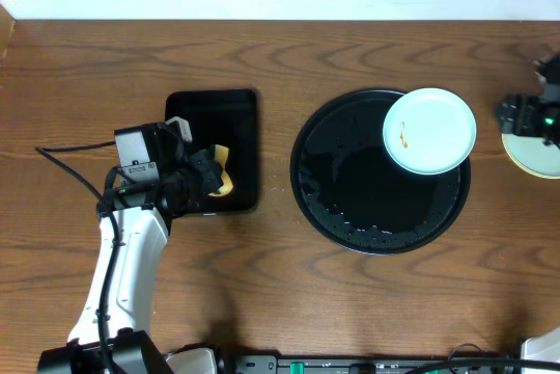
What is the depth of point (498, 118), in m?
0.819
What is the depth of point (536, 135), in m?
0.766
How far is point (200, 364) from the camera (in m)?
0.646
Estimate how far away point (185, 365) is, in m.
0.595
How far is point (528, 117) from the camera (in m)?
0.753
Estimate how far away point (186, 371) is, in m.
0.588
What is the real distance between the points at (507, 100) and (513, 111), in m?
0.024
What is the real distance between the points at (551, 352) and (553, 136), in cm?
31.7
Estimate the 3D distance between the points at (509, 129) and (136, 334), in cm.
63.2
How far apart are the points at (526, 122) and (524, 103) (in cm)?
3.0
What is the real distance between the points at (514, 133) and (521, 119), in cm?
2.4
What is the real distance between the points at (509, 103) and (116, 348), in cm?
65.5
